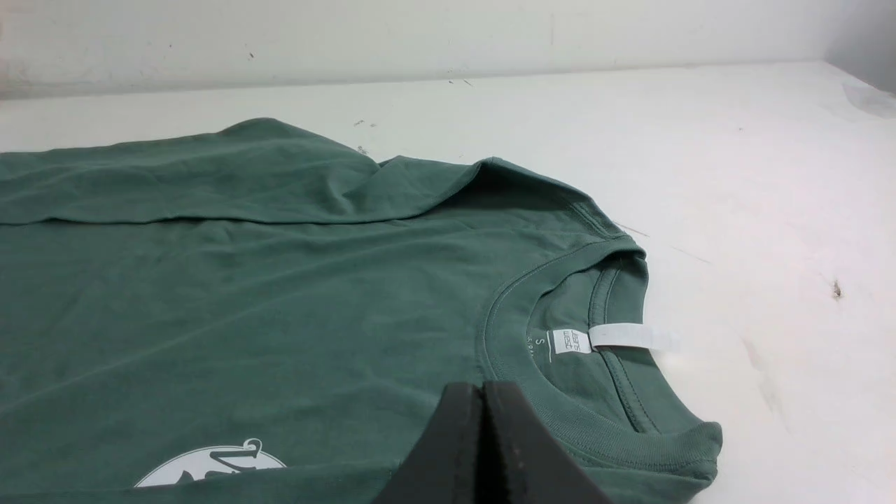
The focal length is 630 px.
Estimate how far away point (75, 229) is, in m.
0.459
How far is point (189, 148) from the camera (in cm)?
55.9
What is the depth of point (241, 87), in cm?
73.4
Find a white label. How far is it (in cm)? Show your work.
Location: (570, 340)
Edges: (554, 341), (589, 340)
Span in the image = sqrt((589 - 554)**2 + (341 - 340)**2) = 35 px
Actual span ~ 1.9 cm
Depth = focal length * actual span / span in the image = 630 * 1.9 / 35 = 34.2 cm
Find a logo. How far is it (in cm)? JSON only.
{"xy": [206, 463], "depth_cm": 29.5}
